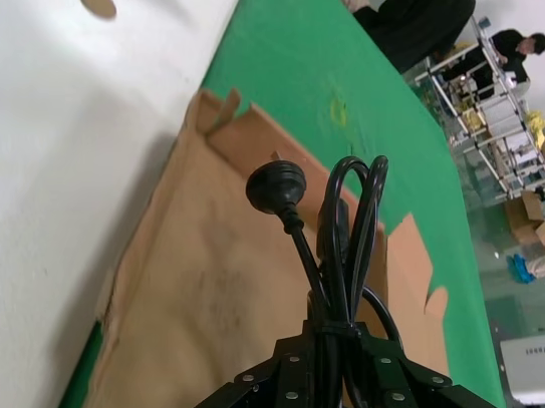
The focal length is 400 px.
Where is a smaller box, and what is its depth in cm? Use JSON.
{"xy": [530, 228], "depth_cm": 480.5}
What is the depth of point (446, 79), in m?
4.489
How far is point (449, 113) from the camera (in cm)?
448.0
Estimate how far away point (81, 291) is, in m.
0.199
